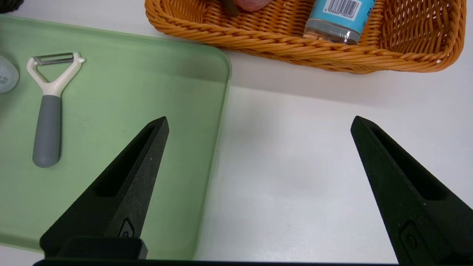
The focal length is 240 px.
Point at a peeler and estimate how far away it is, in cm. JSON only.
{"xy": [48, 128], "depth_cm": 27.6}
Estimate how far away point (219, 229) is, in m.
0.268
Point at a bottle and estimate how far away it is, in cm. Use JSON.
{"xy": [339, 17], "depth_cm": 23.3}
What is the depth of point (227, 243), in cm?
26.5
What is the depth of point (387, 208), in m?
0.087
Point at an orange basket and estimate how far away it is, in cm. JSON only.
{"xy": [412, 37], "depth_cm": 25.2}
